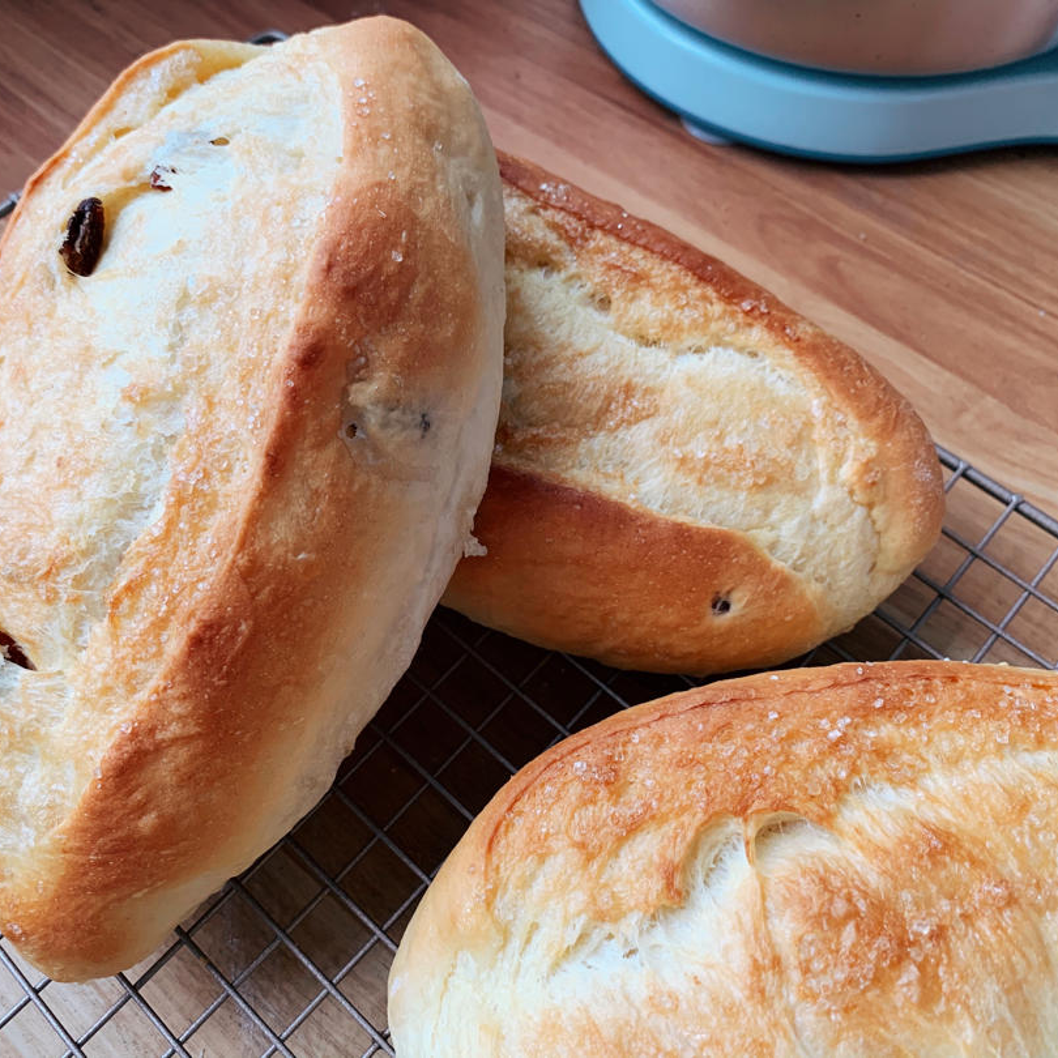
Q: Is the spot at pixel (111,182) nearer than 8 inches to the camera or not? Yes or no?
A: no
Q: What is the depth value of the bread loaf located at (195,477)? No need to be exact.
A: 11 inches
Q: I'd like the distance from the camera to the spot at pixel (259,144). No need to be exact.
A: 12 inches
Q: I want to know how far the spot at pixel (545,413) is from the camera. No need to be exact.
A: 12 inches
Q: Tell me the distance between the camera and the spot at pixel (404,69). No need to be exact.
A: 12 inches
